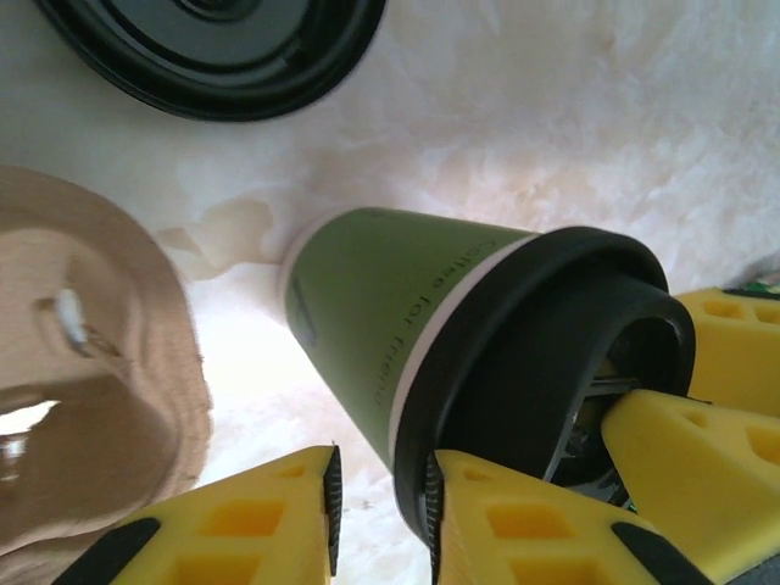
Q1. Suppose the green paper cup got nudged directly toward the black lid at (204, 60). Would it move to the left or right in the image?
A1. Left

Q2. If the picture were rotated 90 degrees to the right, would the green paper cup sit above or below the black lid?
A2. Below

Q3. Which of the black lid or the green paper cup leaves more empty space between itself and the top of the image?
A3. The green paper cup

